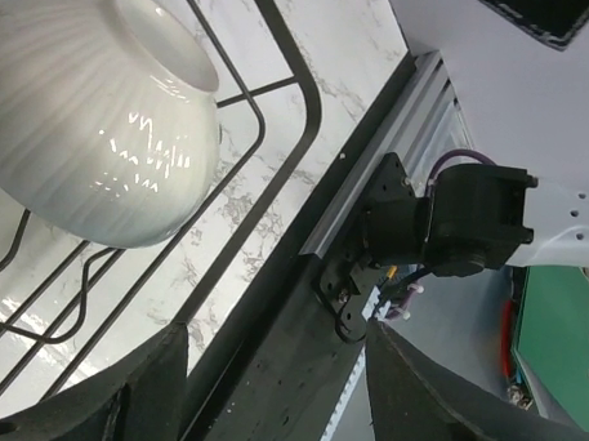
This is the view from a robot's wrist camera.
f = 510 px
Would you say the rack @ column 99, row 263 is less than 5.7 inches from the gripper's fingertips? Reply YES or NO. NO
Would you say the larger white bowl @ column 76, row 92 is less than 9 inches from the gripper's fingertips? Reply YES or NO. YES
